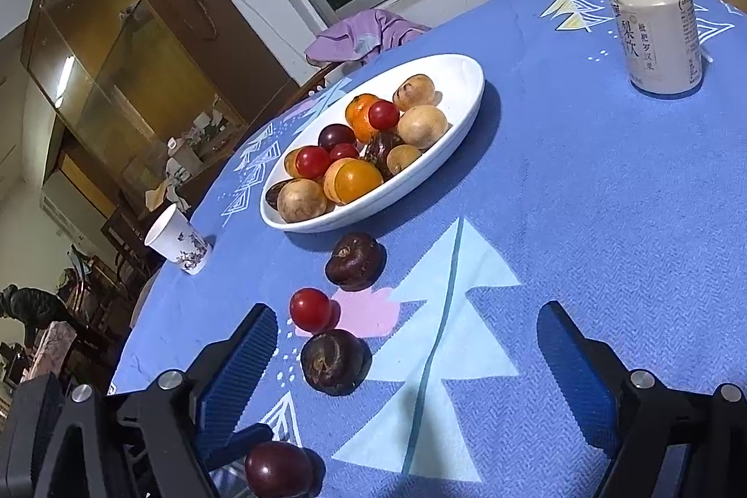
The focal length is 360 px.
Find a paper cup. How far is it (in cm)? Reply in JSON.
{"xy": [170, 236], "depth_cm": 38.9}
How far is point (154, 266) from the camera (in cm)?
169.6
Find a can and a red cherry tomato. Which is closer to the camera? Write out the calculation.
Can: at (651, 0), depth: about 15.6 cm
Red cherry tomato: at (312, 309), depth: about 22.0 cm
Comparison: 15.6 < 22.0
Answer: can
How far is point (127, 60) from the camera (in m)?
1.055
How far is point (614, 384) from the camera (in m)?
0.067
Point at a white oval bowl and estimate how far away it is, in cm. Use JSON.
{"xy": [456, 75], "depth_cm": 34.4}
